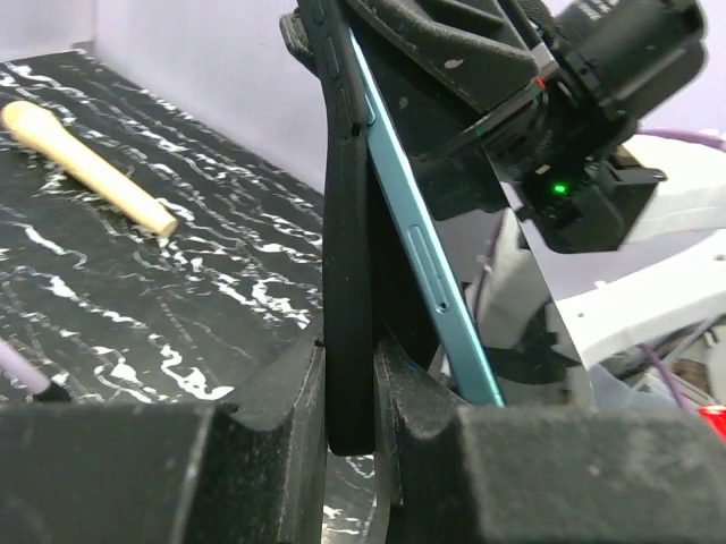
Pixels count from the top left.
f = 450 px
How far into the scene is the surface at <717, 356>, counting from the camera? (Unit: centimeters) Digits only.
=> 92.0
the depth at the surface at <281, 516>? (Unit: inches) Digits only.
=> 2.6
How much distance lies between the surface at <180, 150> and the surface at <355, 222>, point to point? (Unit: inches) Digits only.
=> 24.2
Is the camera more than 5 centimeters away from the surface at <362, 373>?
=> Yes
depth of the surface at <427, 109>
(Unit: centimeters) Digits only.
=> 13.3
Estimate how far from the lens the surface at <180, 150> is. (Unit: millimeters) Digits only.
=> 644
